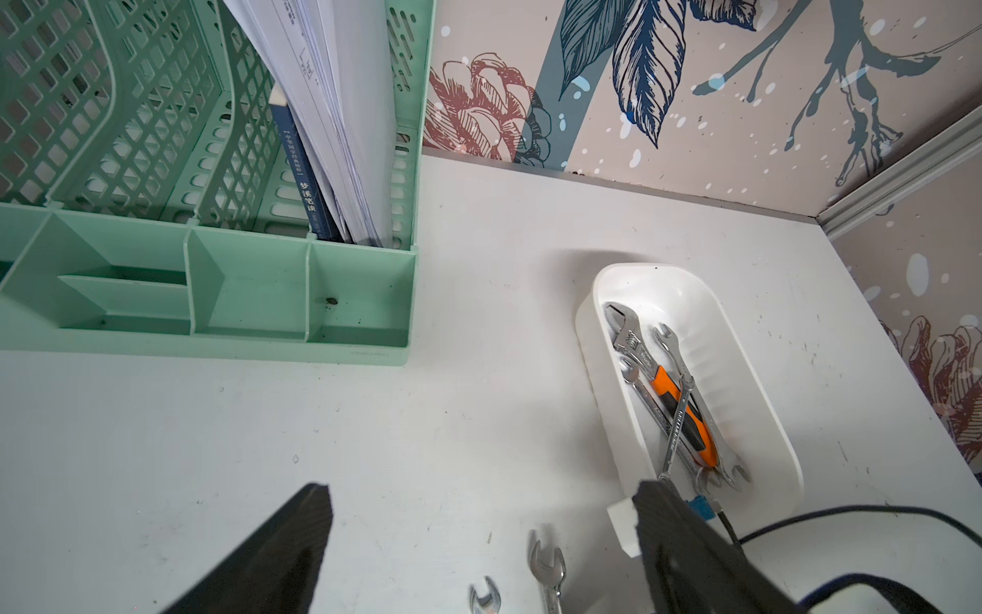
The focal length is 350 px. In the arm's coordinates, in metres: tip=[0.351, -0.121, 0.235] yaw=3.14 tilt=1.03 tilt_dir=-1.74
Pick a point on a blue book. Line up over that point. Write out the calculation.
Blue book: pixel (322, 222)
Spot straight below the gripper: (413, 512)
Error right in the picture: about -0.097 m
Error up in the picture: about 0.183 m
Picture right, in the arm's axes = (cos(yaw), sin(yaw)) = (cos(3.14), sin(3.14)) = (-1.000, 0.002)
Picture up, in the arm's axes = (-sin(yaw), cos(yaw)) = (-0.002, -1.000)
Move = error right * picture right + error up * picture up = -0.097 * (-1.000, 0.002) + 0.183 * (-0.002, -1.000) = (0.097, -0.183) m
Target = tip + move = (0.351, -0.121) + (0.097, -0.183) = (0.448, -0.304) m
Length of the move = sqrt(0.097^2 + (-0.183)^2) = 0.207 m
Lined up already (within 0.02 m)? 0.207 >= 0.02, so no
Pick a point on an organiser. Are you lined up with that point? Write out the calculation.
Organiser: pixel (161, 252)
Spot straight below the gripper: (413, 512)
Error right in the picture: about -0.218 m
Error up in the picture: about 0.166 m
Picture right, in the arm's axes = (cos(yaw), sin(yaw)) = (cos(3.14), sin(3.14)) = (-1.000, 0.002)
Picture up, in the arm's axes = (-sin(yaw), cos(yaw)) = (-0.002, -1.000)
Move = error right * picture right + error up * picture up = -0.218 * (-1.000, 0.002) + 0.166 * (-0.002, -1.000) = (0.218, -0.166) m
Target = tip + move = (0.351, -0.121) + (0.218, -0.166) = (0.569, -0.287) m
Length of the move = sqrt(0.218^2 + (-0.166)^2) = 0.274 m
Lined up (within 0.02 m)? 0.274 >= 0.02, so no
